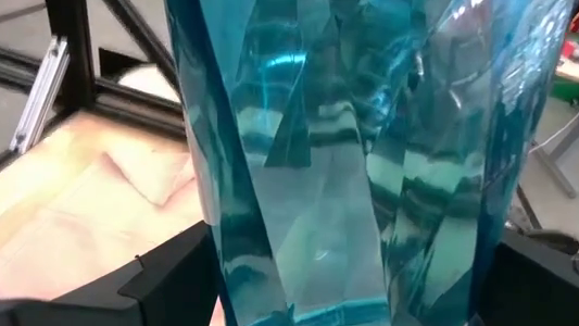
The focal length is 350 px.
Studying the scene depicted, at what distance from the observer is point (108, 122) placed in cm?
50.9

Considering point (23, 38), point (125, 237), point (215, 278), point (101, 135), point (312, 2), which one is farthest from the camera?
point (23, 38)

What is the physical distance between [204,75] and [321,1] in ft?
0.08

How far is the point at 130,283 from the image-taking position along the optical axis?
0.213 feet

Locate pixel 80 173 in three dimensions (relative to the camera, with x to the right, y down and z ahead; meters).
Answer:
(-0.249, 0.013, 0.431)

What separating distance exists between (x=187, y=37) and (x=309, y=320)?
0.07 m

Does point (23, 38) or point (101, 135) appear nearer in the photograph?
point (101, 135)

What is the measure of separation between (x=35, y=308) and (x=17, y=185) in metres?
0.45

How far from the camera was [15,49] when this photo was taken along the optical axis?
0.55 metres

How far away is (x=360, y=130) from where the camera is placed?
68 millimetres

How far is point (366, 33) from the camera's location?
0.205 feet

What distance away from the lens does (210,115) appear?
6.8cm

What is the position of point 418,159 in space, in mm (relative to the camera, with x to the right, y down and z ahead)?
(25, -1, 68)

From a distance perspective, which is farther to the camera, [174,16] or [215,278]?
[215,278]

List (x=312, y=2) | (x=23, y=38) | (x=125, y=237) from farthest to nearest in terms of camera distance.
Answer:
1. (x=23, y=38)
2. (x=125, y=237)
3. (x=312, y=2)

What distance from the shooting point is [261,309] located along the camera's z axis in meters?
0.08

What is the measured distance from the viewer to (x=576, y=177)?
2340 mm

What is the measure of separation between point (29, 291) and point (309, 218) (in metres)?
0.35

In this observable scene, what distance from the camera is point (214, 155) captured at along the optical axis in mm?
71

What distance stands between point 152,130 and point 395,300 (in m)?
0.49

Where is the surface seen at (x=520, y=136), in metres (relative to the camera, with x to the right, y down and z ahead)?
(0.045, -0.005, 0.066)

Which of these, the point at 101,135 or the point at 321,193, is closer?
the point at 321,193

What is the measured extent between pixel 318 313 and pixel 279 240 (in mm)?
21
